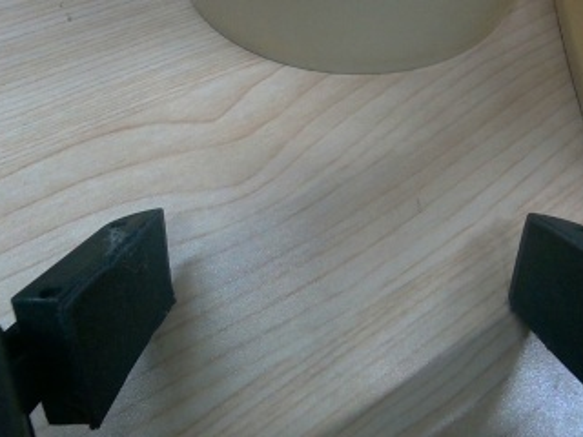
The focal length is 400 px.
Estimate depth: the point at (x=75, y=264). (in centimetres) 6.5cm.
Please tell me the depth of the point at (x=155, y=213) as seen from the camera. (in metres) 0.083m.
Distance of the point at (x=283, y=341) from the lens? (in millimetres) 94mm.
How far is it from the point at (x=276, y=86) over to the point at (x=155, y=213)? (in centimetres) 6.7cm.
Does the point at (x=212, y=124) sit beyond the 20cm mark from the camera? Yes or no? No.
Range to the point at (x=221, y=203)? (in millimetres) 111mm.
